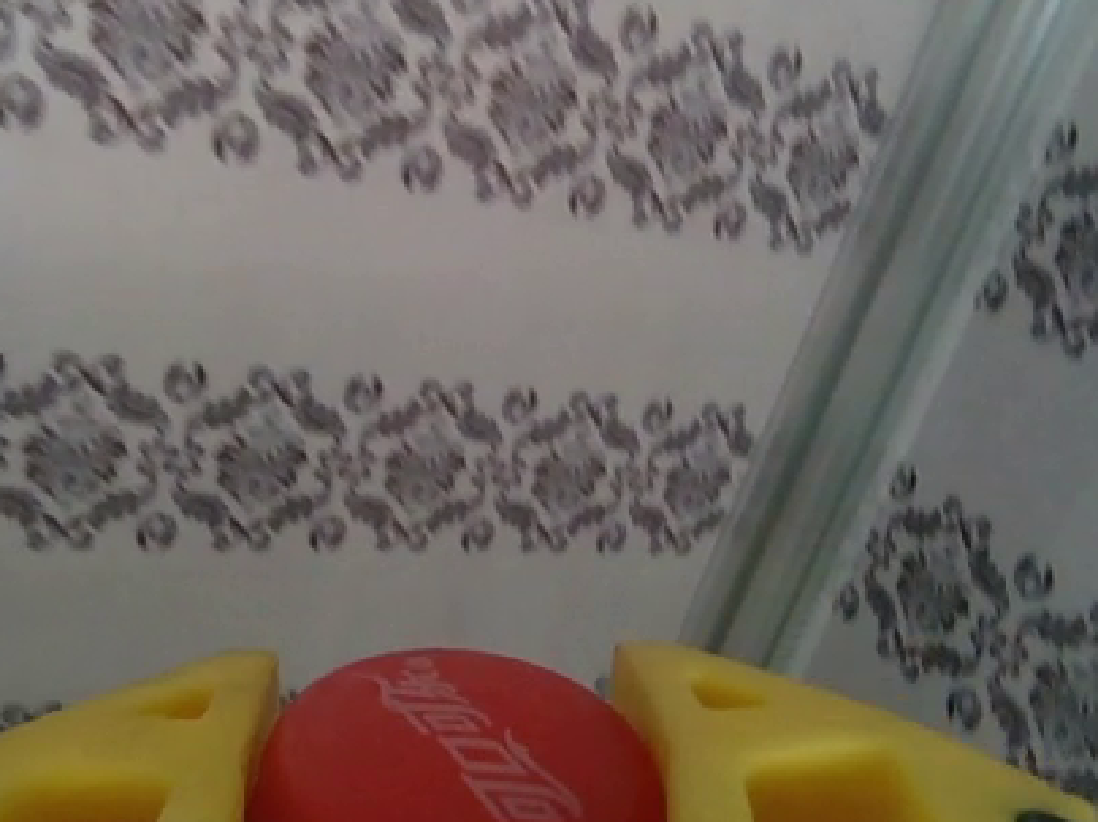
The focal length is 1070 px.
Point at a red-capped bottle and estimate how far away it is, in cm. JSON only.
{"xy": [454, 817], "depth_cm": 7.5}
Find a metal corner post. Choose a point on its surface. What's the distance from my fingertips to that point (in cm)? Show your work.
Where the fingertips would meet: at (428, 702), depth: about 9.3 cm
Metal corner post: at (963, 155), depth: about 36.8 cm
Ahead = object depth - fingertip depth = 36.8 - 9.3 = 27.5 cm
Right of the fingertips: about 18.8 cm
Down from the fingertips: about -8.5 cm
Total distance = sqrt(ahead^2 + right^2 + down^2) = sqrt(27.5^2 + 18.8^2 + (-8.5)^2) = 34.4 cm
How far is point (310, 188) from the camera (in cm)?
32.0
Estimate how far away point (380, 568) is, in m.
0.390
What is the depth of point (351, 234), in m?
0.331
